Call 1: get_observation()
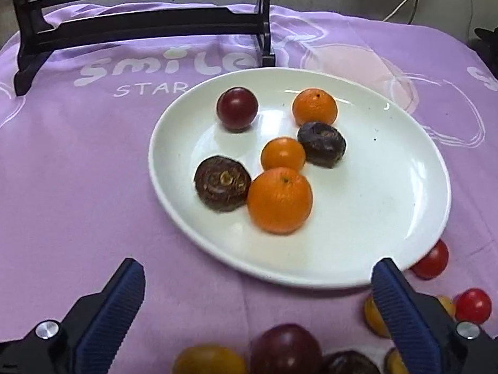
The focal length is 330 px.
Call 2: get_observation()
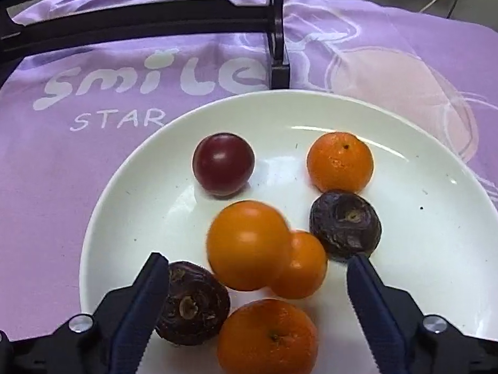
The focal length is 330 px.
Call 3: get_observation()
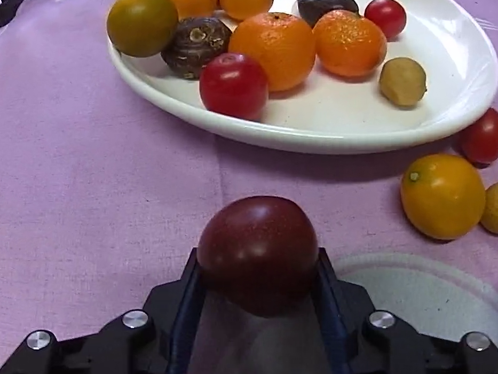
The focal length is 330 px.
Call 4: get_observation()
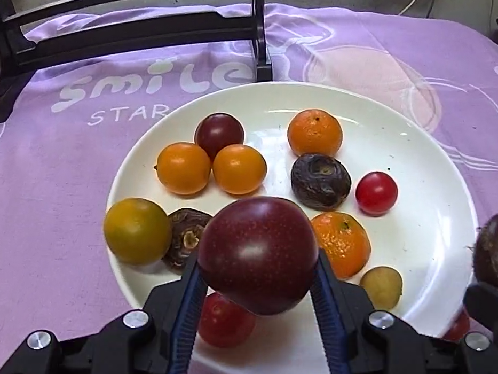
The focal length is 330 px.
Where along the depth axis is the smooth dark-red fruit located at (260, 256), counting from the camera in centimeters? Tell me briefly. It's 9.4 centimetres away.
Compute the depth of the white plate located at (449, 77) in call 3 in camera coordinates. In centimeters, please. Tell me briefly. I'd estimate 18.1 centimetres.
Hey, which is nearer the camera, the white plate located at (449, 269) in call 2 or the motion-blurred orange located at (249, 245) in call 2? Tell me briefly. Closer: the motion-blurred orange
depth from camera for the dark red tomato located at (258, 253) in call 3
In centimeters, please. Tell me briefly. Roughly 9.5 centimetres.
